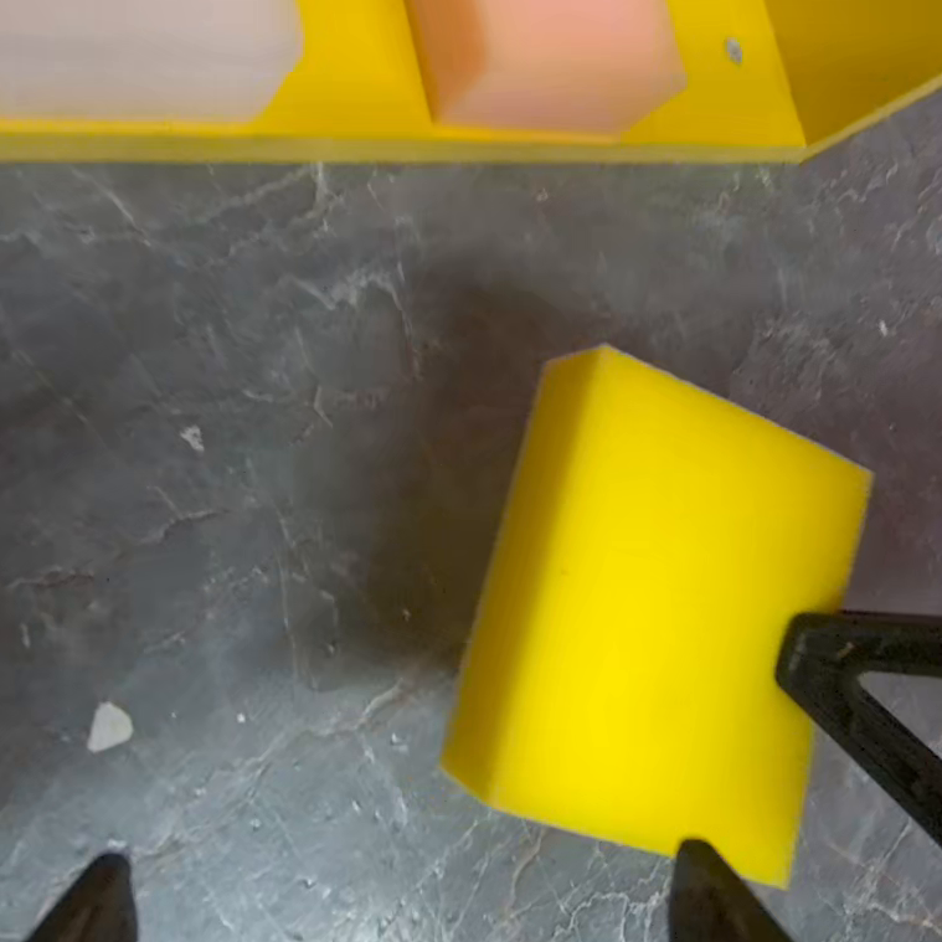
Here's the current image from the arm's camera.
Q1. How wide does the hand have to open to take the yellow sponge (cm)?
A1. 6.3 cm

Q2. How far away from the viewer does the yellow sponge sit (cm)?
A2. 16.7 cm

